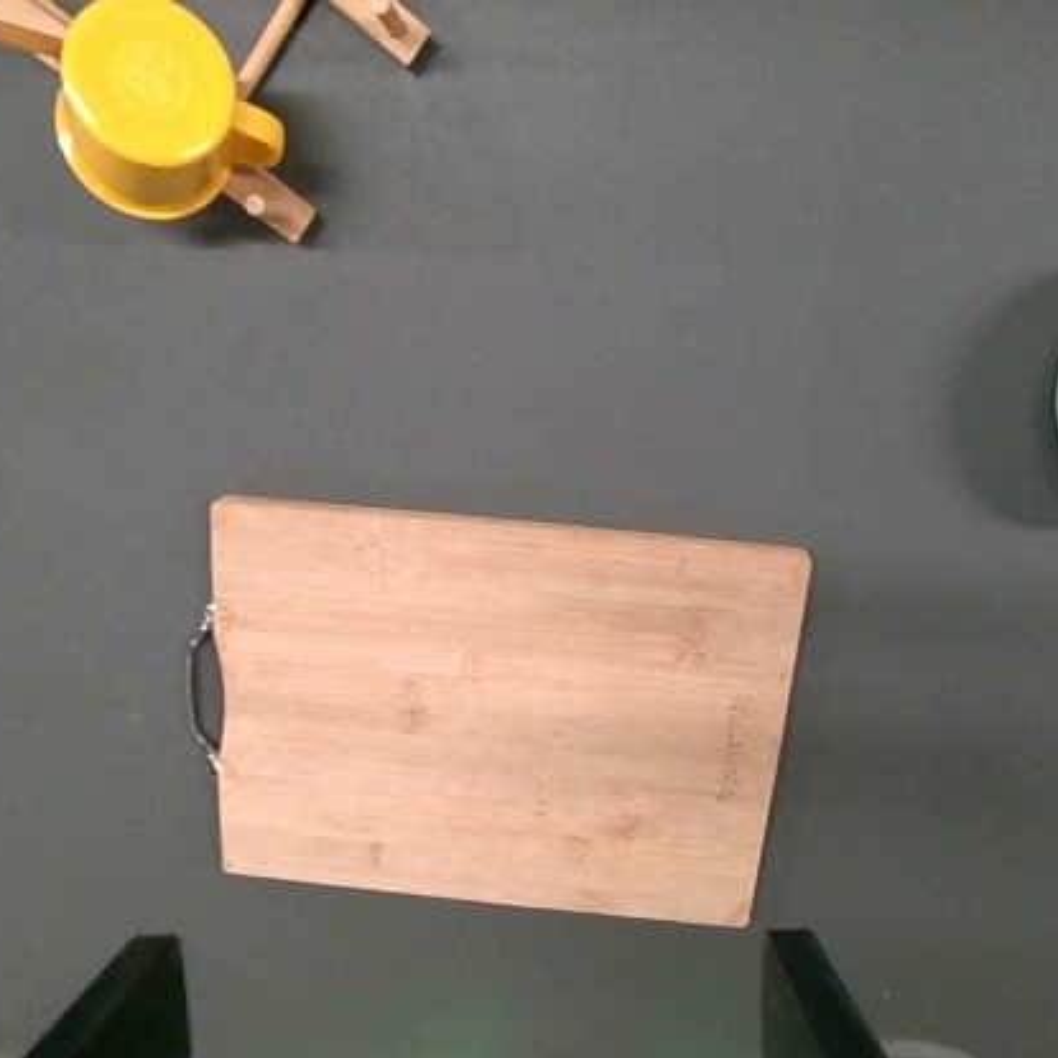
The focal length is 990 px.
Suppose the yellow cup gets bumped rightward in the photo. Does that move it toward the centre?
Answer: Yes.
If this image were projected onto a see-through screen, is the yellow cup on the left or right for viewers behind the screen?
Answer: Right.
